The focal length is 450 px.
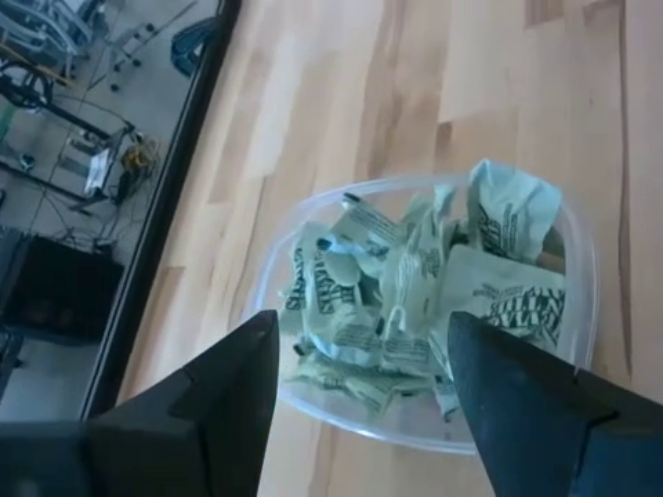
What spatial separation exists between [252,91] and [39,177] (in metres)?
3.616

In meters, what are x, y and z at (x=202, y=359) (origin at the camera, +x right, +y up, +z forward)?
(-0.023, -0.020, 0.078)

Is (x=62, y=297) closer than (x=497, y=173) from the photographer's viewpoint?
No

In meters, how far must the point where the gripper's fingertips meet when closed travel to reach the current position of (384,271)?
0.058

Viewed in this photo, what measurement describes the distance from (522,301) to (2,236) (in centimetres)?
284.3

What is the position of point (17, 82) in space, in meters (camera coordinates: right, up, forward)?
(-2.196, 1.164, 3.069)

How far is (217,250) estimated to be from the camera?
0.346m

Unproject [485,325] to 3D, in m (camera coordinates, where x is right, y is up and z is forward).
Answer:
(0.033, -0.016, 0.096)

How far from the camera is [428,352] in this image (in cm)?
15.3

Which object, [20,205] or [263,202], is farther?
[20,205]

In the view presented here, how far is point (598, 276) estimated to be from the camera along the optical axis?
6.50 inches

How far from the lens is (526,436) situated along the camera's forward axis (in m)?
0.072

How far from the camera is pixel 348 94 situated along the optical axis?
0.306m

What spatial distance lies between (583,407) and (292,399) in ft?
0.446

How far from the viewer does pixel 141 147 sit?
9.843ft

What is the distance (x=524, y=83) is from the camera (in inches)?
8.54

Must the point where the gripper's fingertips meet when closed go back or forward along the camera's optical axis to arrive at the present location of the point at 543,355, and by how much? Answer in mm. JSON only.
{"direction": "back", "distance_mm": 29}

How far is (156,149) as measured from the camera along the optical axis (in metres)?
2.865

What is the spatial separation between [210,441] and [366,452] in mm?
160

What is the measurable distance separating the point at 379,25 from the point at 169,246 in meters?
0.252

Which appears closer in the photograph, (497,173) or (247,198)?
(497,173)

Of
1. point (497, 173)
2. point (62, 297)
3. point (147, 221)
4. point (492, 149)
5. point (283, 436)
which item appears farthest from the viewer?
point (62, 297)

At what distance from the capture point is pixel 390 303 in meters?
0.162

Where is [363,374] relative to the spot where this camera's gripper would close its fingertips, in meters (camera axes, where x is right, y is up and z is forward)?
(0.004, -0.026, 0.055)

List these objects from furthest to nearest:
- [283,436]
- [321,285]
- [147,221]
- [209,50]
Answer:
[209,50]
[147,221]
[283,436]
[321,285]

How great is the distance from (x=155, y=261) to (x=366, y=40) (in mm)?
256

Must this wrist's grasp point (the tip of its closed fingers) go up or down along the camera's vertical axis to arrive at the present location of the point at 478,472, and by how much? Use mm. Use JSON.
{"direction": "down", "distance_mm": 65}
